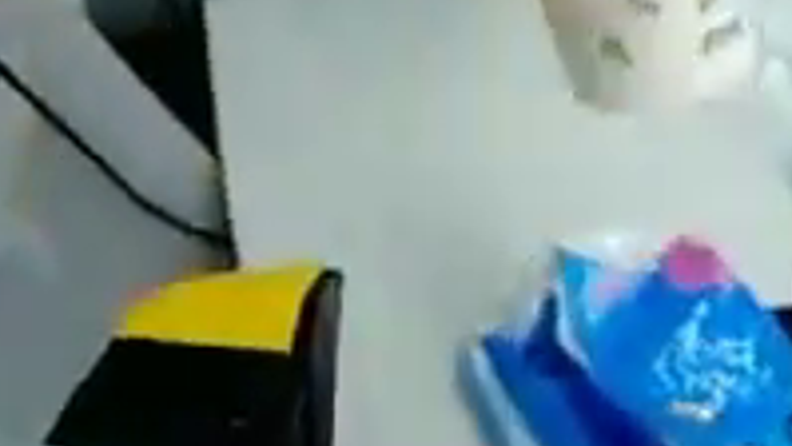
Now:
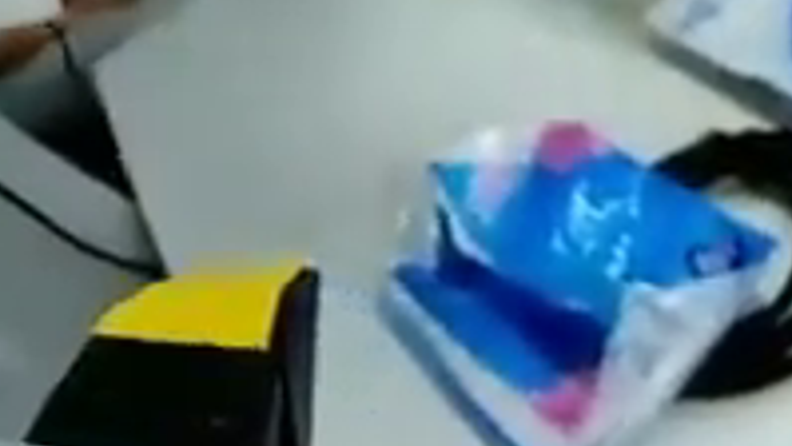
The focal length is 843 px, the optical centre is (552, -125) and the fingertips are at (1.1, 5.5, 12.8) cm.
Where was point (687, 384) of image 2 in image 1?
out of view
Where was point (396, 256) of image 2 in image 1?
[487, 322]
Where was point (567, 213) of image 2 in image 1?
[677, 338]
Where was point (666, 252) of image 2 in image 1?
[767, 409]
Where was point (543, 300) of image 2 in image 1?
[636, 426]
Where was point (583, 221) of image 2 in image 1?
[692, 352]
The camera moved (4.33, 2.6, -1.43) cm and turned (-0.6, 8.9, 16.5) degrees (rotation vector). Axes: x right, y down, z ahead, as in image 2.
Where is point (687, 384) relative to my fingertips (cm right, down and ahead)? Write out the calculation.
Match in image 1: out of view, so can't triangulate
Depth ≈ 22.9 cm
Right of the camera ≈ 4.3 cm
Down from the camera ≈ 16.1 cm
From the fingertips = (right, down, depth) - fingertips = (4.3, 16.1, 22.9) - (1.1, 5.5, 12.8) = (3.2, 10.6, 10.1) cm
Between the fingers? no
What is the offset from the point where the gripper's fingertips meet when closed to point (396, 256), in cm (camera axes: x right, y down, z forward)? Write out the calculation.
Match in image 1: (487, 322)
Lens distortion: too large to triangulate
Depth ≈ 33.0 cm
Right of the camera ≈ -6.7 cm
Down from the camera ≈ 16.3 cm
From the fingertips = (right, down, depth) - fingertips = (-6.7, 16.3, 33.0) - (1.1, 5.5, 12.8) = (-7.8, 10.8, 20.2) cm
Between the fingers? no
